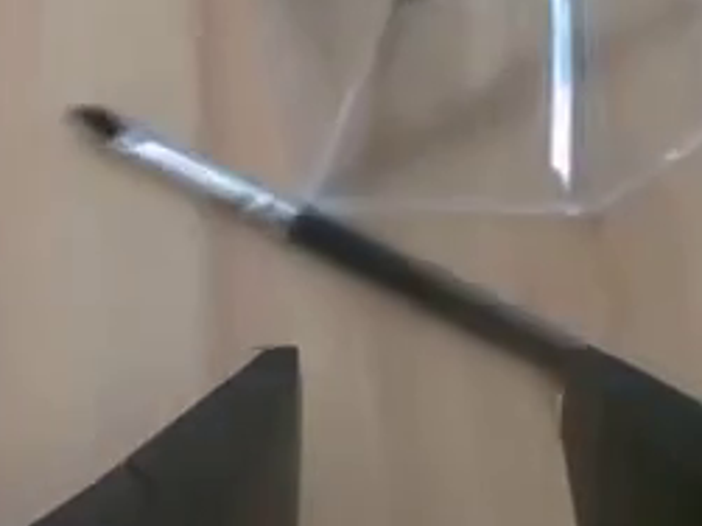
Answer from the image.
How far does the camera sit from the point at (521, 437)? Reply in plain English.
147 millimetres or so.
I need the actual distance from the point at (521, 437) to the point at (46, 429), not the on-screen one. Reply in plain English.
~73 millimetres
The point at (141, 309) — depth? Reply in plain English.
Depth: 141 millimetres.
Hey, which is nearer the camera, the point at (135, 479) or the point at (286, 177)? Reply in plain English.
The nearer one is the point at (135, 479).
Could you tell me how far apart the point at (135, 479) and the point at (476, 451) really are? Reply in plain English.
Around 84 millimetres, point to point.
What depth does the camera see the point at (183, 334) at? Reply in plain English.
The point at (183, 334) sits about 141 millimetres away.
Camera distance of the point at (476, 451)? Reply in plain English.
Around 145 millimetres.
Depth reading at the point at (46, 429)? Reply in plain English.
The depth is 133 millimetres.
